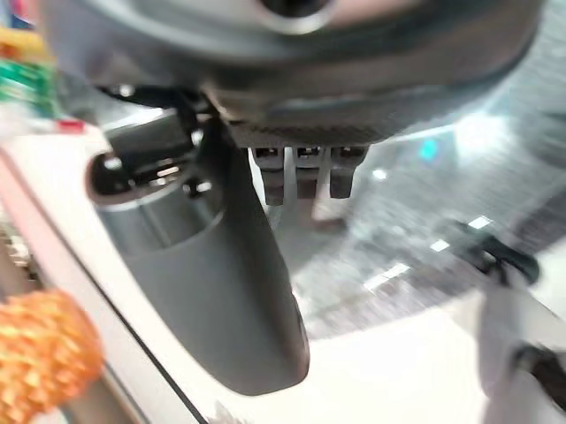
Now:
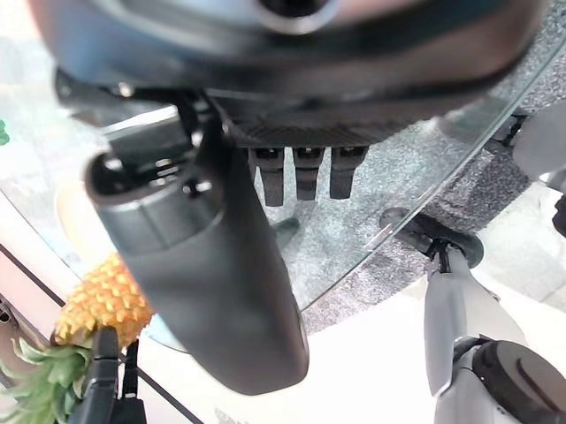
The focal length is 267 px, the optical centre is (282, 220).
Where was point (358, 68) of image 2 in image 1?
on the gripper
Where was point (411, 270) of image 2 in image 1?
[457, 284]
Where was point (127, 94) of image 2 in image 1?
on the gripper
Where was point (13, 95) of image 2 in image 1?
hidden
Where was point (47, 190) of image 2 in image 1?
hidden
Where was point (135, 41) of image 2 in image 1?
on the gripper
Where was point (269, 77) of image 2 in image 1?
on the gripper
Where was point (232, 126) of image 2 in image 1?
on the gripper
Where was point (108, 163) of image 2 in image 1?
on the gripper
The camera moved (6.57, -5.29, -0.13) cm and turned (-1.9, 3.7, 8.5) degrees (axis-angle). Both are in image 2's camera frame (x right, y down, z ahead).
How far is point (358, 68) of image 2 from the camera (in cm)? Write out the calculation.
In image 1: it moves with the camera, so can't triangulate
Depth by eye ≈ 4.3 cm
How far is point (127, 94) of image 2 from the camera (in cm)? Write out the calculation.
In image 1: it moves with the camera, so can't triangulate
Depth by eye ≈ 4.8 cm
